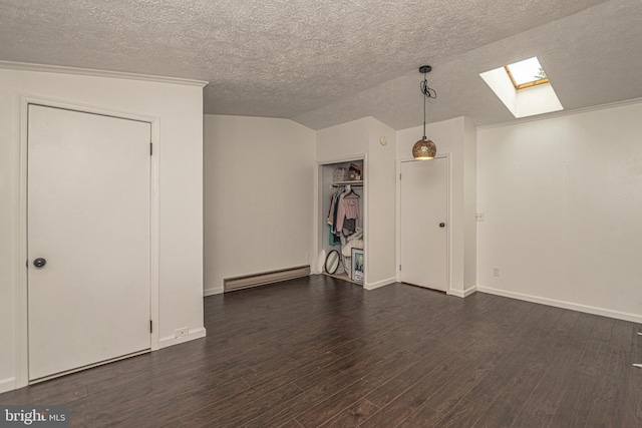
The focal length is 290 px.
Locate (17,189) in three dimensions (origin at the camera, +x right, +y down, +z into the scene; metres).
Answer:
(-2.22, -0.18, 2.15)

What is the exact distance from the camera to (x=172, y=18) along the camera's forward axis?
1.93m

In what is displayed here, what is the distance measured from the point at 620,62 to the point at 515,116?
131cm

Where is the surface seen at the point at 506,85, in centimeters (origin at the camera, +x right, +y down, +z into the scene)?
(234, -162, 372)

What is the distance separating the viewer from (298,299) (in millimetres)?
4152

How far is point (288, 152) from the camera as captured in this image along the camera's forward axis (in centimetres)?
515

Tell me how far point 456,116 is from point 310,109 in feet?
6.95

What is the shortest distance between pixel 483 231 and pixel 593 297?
4.79 ft

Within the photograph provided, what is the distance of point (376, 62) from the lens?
2.79 metres

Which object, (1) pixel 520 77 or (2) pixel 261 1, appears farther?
(1) pixel 520 77

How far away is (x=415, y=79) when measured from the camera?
3344 mm

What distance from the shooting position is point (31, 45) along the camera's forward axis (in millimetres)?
2006

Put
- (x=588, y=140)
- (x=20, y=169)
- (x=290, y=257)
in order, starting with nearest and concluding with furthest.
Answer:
1. (x=20, y=169)
2. (x=588, y=140)
3. (x=290, y=257)

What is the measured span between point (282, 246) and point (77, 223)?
3083 millimetres

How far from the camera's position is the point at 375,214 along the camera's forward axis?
15.3ft

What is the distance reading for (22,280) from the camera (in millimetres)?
2176

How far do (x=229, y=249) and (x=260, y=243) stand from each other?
1.75 ft

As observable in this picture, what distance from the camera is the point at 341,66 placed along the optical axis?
286 cm

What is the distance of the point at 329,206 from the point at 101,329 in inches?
156

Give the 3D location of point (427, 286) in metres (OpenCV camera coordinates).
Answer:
(1.68, 1.13, 4.62)

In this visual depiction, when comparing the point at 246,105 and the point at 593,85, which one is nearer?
the point at 593,85

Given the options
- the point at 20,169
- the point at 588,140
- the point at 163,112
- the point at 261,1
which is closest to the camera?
the point at 261,1
